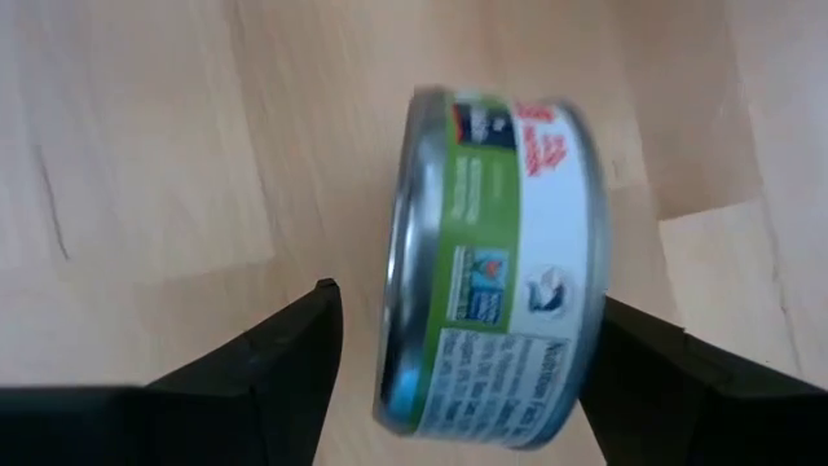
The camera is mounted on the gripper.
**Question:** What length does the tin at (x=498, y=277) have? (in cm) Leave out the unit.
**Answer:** 6.7

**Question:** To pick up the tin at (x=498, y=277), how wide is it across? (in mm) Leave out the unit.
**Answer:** 38

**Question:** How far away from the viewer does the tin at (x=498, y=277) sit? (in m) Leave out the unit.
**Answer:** 0.069

